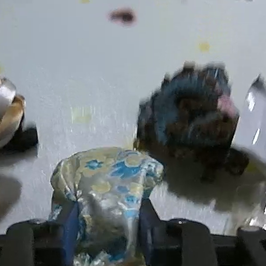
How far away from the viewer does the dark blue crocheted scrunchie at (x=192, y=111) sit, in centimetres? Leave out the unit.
23
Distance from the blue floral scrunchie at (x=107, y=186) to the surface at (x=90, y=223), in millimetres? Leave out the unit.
19
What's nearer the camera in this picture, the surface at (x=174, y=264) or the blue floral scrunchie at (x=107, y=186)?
surface at (x=174, y=264)
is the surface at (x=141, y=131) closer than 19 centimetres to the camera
No
